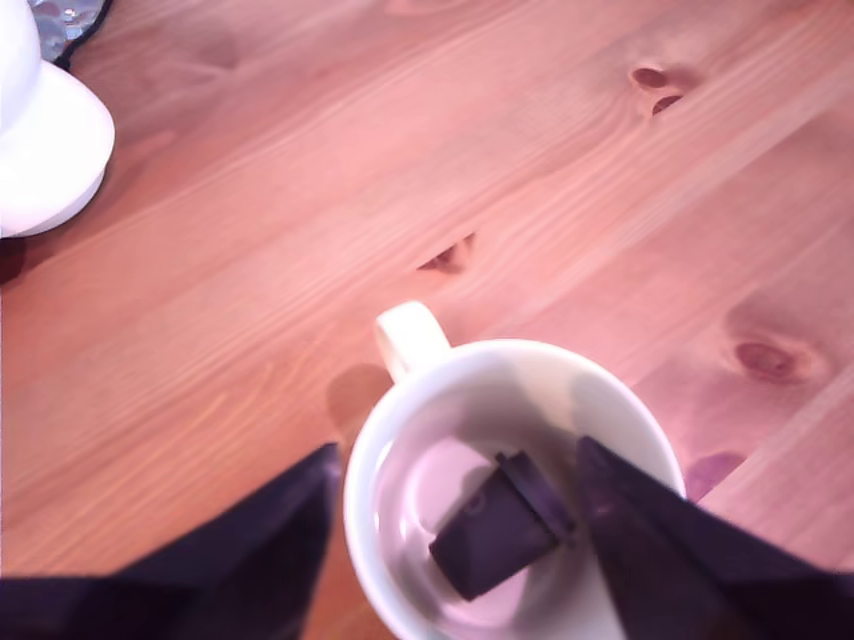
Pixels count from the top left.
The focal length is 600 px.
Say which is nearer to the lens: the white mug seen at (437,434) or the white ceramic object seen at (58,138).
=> the white mug
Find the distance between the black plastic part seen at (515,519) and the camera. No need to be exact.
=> 0.18 m
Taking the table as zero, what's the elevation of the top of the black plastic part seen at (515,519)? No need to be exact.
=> 0.04 m
